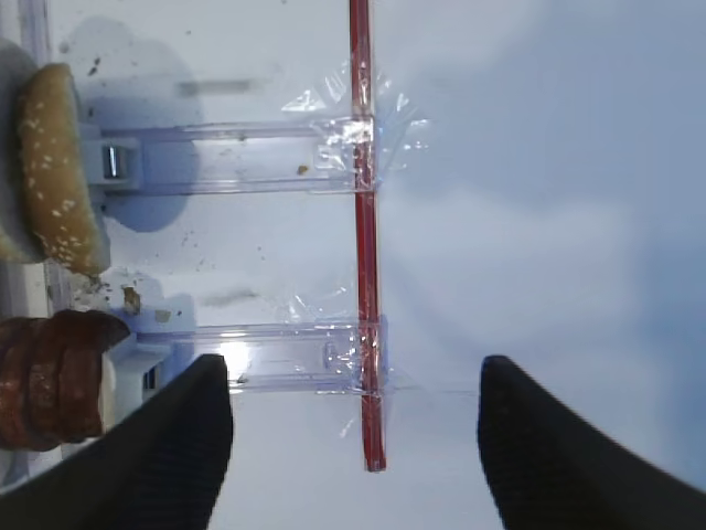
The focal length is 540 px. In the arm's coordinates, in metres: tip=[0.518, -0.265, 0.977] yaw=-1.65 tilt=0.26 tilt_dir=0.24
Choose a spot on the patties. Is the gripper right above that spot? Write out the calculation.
Patties: at (49, 375)
Where the gripper would land: (379, 269)
Error right in the picture ≈ -0.139 m
Error up in the picture ≈ -0.039 m
Picture right, in the arm's axes = (cos(yaw), sin(yaw)) = (cos(-1.65), sin(-1.65)) = (-0.079, -0.997)
Picture up, in the arm's axes = (-sin(yaw), cos(yaw)) = (0.997, -0.079)
Move = error right × picture right + error up × picture up = -0.139 × (-0.079, -0.997) + (-0.039) × (0.997, -0.079) = (-0.028, 0.142) m
Goal = tip + move = (0.518, -0.265) + (-0.028, 0.142) = (0.490, -0.123) m
Distance to move = √((-0.028)² + 0.142²) = 0.145 m
Lined up (within 0.02 m)? 0.145 ≥ 0.02, so no
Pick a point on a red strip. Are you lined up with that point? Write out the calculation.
Red strip: at (364, 220)
Where the gripper would land: (379, 269)
Error right in the picture ≈ -0.008 m
Error up in the picture ≈ 0.025 m
Picture right, in the arm's axes = (cos(yaw), sin(yaw)) = (cos(-1.65), sin(-1.65)) = (-0.079, -0.997)
Picture up, in the arm's axes = (-sin(yaw), cos(yaw)) = (0.997, -0.079)
Move = error right × picture right + error up × picture up = -0.008 × (-0.079, -0.997) + 0.025 × (0.997, -0.079) = (0.026, 0.006) m
Goal = tip + move = (0.518, -0.265) + (0.026, 0.006) = (0.544, -0.259) m
Distance to move = √(0.026² + 0.006²) = 0.027 m
Lined up (within 0.02 m)? 0.027 ≥ 0.02, so no
